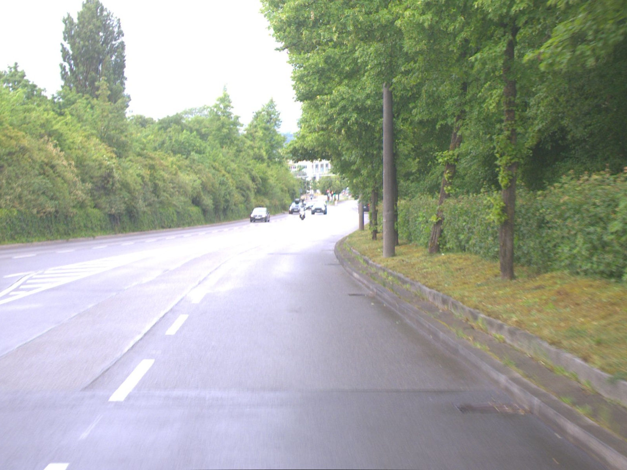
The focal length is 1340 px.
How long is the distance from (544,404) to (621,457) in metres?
2.19

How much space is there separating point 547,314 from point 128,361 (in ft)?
15.4

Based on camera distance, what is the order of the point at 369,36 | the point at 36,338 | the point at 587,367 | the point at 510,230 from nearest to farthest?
1. the point at 587,367
2. the point at 36,338
3. the point at 369,36
4. the point at 510,230

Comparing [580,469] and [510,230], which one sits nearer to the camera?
[580,469]

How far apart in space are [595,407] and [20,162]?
55.9 meters

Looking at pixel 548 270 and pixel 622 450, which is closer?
pixel 622 450

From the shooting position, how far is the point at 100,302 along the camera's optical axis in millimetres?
23445

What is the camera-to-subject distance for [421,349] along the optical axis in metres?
15.6

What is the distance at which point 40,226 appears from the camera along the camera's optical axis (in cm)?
6056

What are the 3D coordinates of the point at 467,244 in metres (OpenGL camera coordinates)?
(3.37, -0.21, -29.35)

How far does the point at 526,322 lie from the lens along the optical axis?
14639 mm

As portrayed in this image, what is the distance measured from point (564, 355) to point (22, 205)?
163 ft

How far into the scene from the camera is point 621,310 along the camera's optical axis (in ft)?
45.6

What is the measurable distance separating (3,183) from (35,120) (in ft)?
49.9

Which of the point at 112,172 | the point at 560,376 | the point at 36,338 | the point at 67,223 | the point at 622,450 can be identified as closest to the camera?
the point at 622,450

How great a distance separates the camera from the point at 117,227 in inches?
2982

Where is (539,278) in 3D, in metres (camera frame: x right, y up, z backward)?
(3.48, -0.66, -20.73)

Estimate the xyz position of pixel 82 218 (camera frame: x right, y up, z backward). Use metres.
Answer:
(-11.75, 0.82, -68.23)

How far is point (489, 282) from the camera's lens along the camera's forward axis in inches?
838

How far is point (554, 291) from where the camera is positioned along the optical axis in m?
17.7

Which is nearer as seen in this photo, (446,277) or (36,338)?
(36,338)

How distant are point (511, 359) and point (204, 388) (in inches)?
119

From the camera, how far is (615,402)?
9.92 meters
